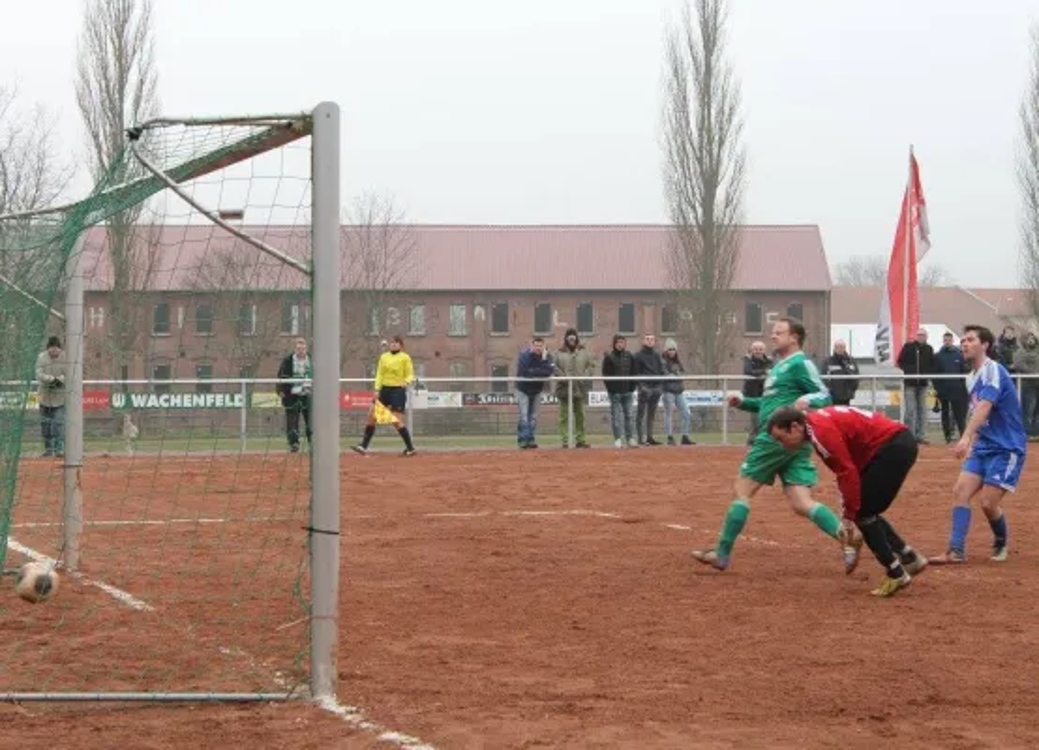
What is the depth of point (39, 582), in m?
9.055
